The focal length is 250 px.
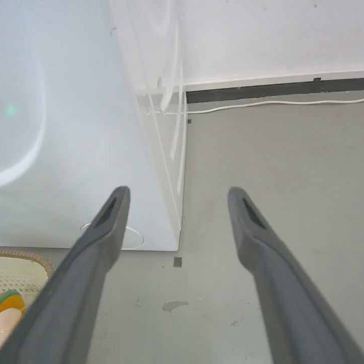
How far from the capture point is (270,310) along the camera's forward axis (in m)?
0.070

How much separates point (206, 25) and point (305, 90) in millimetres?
354

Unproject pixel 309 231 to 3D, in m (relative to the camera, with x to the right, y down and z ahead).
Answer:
(0.258, 0.099, 0.511)

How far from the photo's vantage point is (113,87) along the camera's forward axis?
0.212 m

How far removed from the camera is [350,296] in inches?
16.85

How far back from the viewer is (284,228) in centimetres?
51.9

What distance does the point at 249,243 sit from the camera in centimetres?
8.5

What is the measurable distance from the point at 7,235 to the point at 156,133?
394 mm

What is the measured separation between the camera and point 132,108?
8.99 inches

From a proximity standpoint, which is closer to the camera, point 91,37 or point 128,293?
point 91,37

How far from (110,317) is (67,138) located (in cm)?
34.8

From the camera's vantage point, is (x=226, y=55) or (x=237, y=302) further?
(x=226, y=55)

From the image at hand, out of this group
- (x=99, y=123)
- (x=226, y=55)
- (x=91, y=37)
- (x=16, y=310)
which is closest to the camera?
(x=91, y=37)

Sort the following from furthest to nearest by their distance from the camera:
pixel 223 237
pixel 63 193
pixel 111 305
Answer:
pixel 223 237
pixel 111 305
pixel 63 193

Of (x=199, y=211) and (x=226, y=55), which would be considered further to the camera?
(x=226, y=55)

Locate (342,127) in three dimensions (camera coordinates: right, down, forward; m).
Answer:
(0.429, -0.147, 0.672)

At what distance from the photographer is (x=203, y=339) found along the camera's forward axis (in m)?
0.411

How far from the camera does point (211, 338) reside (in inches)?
16.19

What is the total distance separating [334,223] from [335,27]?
0.499 meters

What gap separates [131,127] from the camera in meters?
0.245

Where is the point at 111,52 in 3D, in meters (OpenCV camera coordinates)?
(-0.055, -0.101, 0.188)

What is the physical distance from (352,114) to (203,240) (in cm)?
55.8

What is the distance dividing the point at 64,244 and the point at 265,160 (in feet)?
1.644
